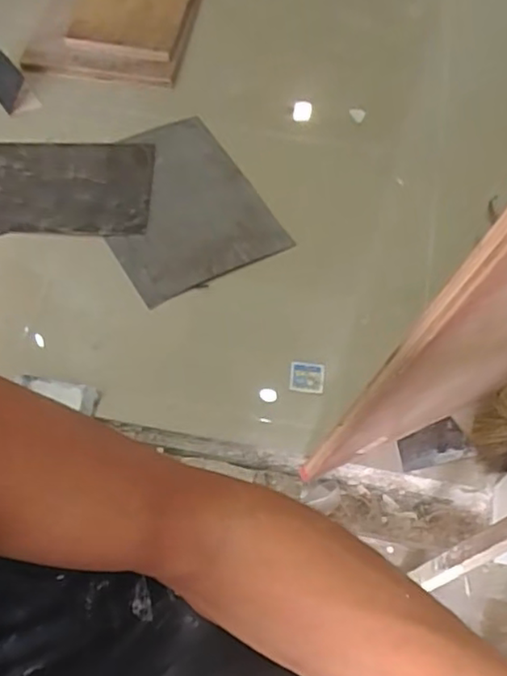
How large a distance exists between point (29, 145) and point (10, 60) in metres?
0.17

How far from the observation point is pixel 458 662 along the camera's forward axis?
0.992 ft

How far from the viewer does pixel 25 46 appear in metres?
1.26

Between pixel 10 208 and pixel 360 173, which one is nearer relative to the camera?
pixel 10 208

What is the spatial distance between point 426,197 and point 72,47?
2.259ft

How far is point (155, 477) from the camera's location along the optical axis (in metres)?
0.31

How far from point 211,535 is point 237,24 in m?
1.31

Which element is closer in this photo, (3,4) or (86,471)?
(86,471)

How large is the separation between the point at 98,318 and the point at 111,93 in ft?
1.57

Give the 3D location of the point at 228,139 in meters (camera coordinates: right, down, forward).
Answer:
(-0.049, -0.334, 1.223)

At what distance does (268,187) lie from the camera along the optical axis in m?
1.25

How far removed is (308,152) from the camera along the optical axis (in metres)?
1.25

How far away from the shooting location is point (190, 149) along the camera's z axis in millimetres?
1183

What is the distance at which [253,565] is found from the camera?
319 millimetres

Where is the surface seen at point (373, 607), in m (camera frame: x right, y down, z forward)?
(0.062, 0.139, 0.311)

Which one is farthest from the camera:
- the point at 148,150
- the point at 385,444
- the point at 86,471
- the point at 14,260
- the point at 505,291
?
the point at 148,150

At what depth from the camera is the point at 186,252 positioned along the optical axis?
107.1 centimetres

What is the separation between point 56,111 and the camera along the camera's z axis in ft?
4.06

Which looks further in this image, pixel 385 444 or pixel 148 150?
pixel 148 150

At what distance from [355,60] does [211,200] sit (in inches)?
19.04

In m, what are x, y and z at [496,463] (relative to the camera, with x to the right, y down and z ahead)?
(0.336, 0.178, 0.888)

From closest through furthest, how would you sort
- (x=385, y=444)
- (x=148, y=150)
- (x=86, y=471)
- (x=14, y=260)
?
1. (x=86, y=471)
2. (x=385, y=444)
3. (x=14, y=260)
4. (x=148, y=150)

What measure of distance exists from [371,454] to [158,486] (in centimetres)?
61.3
